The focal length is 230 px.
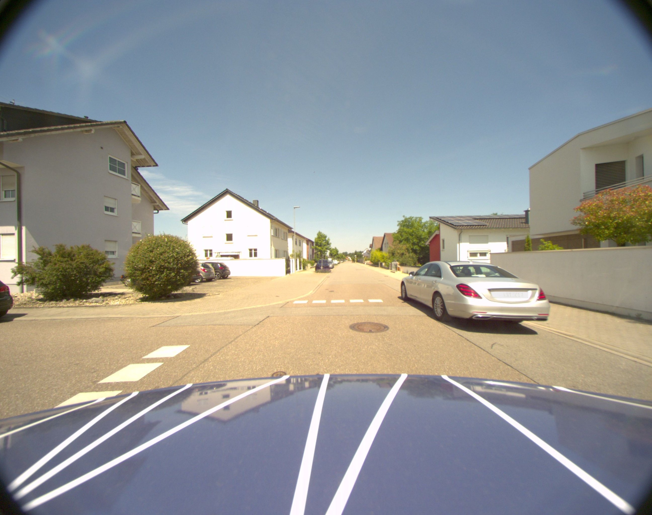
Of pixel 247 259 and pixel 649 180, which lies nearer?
pixel 649 180

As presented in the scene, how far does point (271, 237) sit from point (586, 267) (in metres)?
25.9

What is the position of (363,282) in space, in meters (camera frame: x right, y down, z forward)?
(2.87, 1.72, 18.01)

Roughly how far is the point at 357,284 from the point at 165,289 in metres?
11.5

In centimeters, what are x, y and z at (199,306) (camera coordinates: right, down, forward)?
(-485, 176, 871)

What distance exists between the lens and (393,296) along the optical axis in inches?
434

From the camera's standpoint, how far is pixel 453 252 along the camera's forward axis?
888 inches

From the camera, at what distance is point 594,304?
255 inches

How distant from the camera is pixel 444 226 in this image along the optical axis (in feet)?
79.5

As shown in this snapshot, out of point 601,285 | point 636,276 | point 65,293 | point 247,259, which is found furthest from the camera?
point 247,259

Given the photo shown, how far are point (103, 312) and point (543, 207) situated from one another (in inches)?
816

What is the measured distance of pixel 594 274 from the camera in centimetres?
646

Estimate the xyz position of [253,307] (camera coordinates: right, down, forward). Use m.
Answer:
(-2.77, 1.77, 8.59)

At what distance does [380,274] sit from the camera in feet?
86.6

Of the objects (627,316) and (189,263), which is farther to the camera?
(189,263)

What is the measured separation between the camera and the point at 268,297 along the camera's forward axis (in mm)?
10663

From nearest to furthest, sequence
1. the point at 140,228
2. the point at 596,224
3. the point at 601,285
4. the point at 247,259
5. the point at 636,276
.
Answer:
1. the point at 636,276
2. the point at 601,285
3. the point at 596,224
4. the point at 140,228
5. the point at 247,259

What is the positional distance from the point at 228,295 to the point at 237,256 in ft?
59.0

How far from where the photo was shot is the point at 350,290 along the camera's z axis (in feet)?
43.8

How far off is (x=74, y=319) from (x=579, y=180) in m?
20.7

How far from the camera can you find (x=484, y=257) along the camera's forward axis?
70.8ft

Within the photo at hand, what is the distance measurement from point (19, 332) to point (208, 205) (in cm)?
2474
